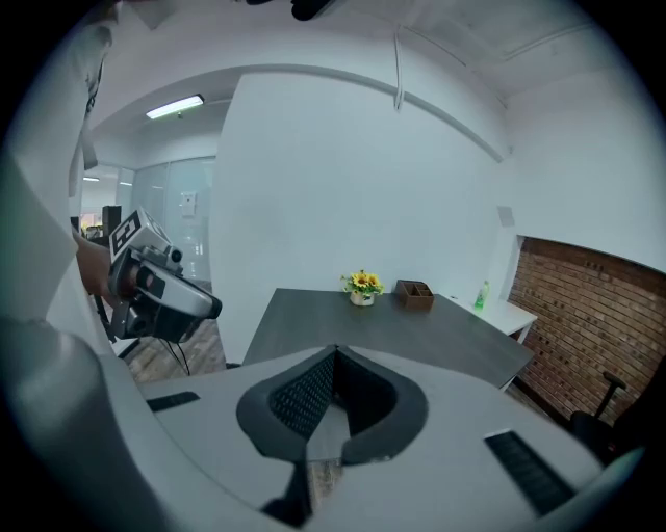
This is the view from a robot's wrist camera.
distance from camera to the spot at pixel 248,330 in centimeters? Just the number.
95.2
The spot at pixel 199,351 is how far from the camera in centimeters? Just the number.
107.5
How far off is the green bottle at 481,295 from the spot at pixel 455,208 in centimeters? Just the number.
63.9
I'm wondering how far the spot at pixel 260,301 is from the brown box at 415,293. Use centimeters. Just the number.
95.1
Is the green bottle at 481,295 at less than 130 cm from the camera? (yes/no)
yes
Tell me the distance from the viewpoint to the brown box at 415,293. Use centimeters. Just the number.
89.2
